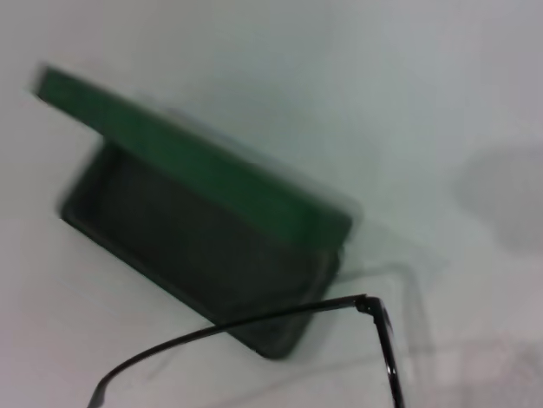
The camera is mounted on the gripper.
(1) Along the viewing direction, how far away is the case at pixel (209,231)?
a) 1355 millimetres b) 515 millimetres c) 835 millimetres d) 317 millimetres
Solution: d)
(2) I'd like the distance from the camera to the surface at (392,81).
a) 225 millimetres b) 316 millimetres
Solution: b)
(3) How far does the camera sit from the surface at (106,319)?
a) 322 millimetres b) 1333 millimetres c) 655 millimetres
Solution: a)
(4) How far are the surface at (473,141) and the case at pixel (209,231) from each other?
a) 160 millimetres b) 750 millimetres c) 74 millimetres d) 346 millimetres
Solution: a)
